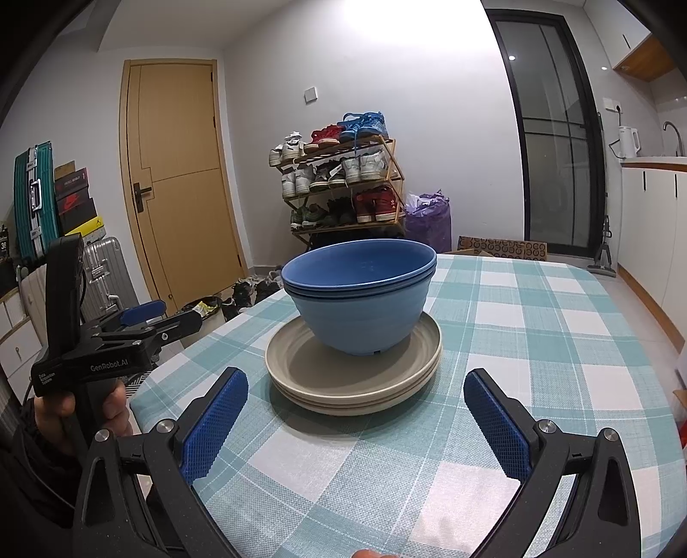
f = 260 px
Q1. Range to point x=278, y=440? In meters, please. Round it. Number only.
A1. 0.21

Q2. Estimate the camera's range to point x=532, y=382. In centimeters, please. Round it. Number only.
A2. 23

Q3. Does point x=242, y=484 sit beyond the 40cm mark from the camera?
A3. no

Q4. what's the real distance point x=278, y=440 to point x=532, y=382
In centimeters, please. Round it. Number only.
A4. 26

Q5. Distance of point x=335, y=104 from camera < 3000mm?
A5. yes

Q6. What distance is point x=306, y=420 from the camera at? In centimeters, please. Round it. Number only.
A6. 24

